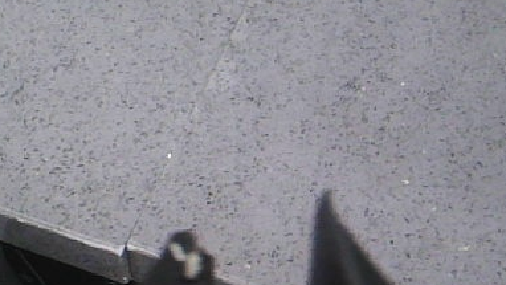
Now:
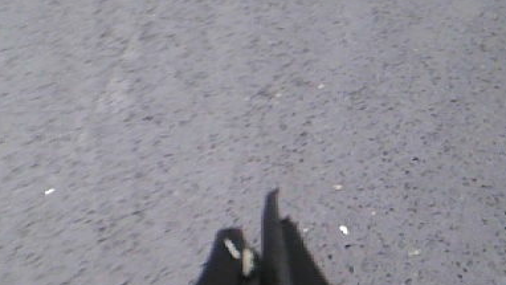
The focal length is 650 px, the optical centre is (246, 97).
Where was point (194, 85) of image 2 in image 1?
[291, 71]
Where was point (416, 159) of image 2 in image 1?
[479, 164]
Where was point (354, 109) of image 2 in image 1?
[429, 109]
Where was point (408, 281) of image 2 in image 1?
[454, 272]
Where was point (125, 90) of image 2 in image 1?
[232, 70]
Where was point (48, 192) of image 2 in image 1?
[169, 156]
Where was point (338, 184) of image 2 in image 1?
[406, 179]
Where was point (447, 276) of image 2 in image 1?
[488, 272]
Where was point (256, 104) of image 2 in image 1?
[343, 95]
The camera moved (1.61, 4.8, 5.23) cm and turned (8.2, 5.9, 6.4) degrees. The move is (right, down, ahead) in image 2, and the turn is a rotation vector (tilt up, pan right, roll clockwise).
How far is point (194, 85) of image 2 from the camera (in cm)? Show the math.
Same point in image 1: (291, 71)
Lens distortion: small
Without the rotation = (291, 71) rotated by (-8.2, -5.9, -6.4) degrees = (226, 163)
Parallax in y = 163 - 85 = 78 px
Pixels from centre = 163 - 97 = 66 px
Depth = (focal length · move down - pixels from centre · move ahead) / parallax = (650 · 4.8 - 66 · 5.23) / 78 = (3120 - 345.18) / 78 = 2774.82 / 78 = 35.6 cm
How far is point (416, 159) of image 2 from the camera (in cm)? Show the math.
Same point in image 1: (479, 164)
Lens distortion: small
Without the rotation = (479, 164) rotated by (-8.2, -5.9, -6.4) degrees = (421, 233)
Parallax in y = 233 - 159 = 74 px
Pixels from centre = 233 - 97 = 136 px
Depth = (focal length · move down - pixels from centre · move ahead) / parallax = (650 · 4.8 - 136 · 5.23) / 74 = (3120 - 711.28) / 74 = 2408.72 / 74 = 32.6 cm
